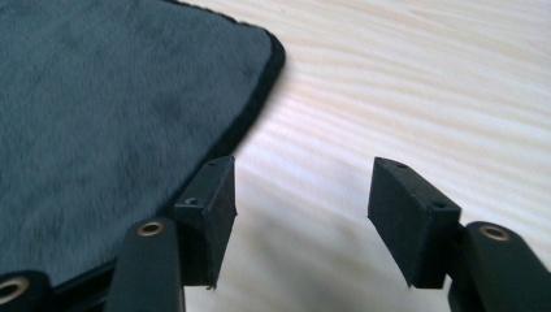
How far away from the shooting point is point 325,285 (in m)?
0.110

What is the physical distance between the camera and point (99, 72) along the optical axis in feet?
0.551

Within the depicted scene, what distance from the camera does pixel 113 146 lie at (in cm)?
14.3

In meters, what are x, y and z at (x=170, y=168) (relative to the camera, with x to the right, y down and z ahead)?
(-0.050, 0.006, 0.136)

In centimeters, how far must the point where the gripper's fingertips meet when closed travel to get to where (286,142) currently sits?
3.3

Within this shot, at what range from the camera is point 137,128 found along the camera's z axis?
148 mm

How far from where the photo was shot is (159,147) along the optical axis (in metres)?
0.142

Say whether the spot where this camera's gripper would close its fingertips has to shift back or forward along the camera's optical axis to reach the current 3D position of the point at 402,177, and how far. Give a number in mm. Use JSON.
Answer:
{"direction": "back", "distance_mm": 32}

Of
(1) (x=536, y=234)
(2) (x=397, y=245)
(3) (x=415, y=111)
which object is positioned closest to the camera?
(2) (x=397, y=245)

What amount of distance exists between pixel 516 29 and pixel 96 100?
0.261 meters

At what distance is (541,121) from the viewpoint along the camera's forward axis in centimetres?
14.6

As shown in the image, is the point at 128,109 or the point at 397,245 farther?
the point at 128,109

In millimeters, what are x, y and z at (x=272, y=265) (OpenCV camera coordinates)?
(-1, 44, 114)

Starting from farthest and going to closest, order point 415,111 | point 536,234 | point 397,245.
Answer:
point 415,111 → point 536,234 → point 397,245

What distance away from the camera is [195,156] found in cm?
13.9

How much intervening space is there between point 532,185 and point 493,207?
24mm

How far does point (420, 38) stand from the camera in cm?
17.8

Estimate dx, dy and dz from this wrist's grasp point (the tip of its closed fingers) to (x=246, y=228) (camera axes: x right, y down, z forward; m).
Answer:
(-0.021, 0.025, 0.009)

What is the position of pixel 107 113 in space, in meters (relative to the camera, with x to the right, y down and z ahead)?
(-0.091, -0.023, 0.153)

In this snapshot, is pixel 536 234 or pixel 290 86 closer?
pixel 536 234

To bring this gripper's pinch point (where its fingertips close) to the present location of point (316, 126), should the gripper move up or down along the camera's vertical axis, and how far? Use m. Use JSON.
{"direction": "up", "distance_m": 0.022}

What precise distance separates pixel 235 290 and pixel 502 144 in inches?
5.66

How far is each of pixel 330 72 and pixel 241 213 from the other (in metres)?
0.097

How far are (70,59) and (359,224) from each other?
193 millimetres

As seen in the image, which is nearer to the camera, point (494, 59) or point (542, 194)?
point (542, 194)

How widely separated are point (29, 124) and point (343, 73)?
17.4cm

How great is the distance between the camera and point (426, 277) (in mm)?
70
